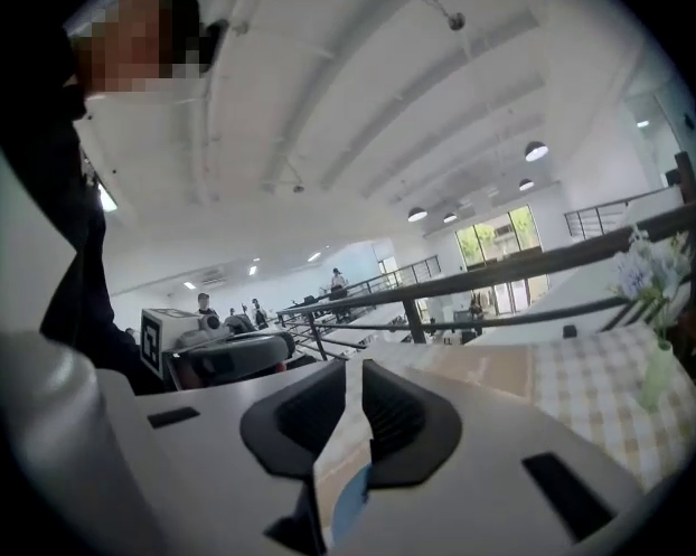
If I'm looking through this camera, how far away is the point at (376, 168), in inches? The point at (376, 168) sits about 152.4 inches away.
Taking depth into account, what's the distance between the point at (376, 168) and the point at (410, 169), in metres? 0.974 metres
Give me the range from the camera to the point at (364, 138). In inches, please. That's 108.7 inches.
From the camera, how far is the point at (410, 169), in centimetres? 398.6 centimetres from the camera.
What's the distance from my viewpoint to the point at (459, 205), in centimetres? 536.9 centimetres from the camera.
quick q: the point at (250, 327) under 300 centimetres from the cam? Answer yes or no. Yes.
